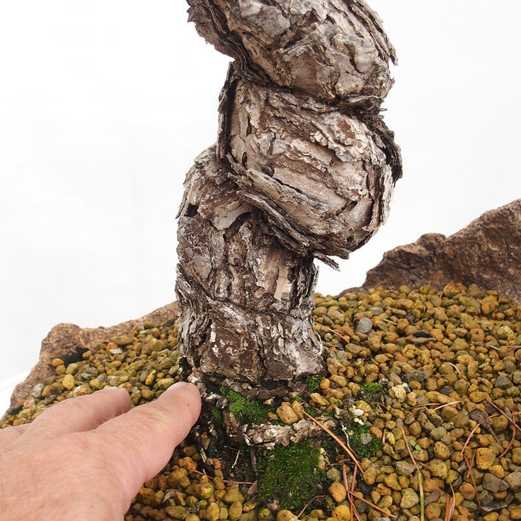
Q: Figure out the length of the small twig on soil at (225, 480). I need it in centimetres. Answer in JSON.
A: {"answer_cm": 2.9}
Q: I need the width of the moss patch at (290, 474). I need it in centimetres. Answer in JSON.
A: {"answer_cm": 3.3}
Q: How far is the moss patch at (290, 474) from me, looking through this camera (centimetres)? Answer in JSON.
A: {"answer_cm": 36.0}
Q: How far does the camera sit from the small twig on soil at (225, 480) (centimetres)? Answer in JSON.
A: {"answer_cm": 36.5}
